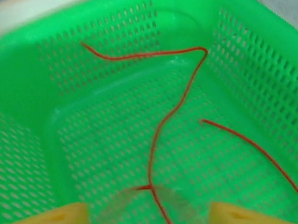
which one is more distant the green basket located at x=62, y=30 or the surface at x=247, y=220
green basket located at x=62, y=30
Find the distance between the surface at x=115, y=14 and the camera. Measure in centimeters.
27.1
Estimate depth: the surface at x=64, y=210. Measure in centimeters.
8.3
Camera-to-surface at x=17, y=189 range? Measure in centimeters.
19.4
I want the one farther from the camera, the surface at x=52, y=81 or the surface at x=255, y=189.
surface at x=52, y=81
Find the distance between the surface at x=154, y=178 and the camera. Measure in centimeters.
25.0
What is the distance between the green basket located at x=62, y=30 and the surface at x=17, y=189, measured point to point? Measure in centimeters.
15.2
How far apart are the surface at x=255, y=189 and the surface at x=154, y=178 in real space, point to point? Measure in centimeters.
9.1
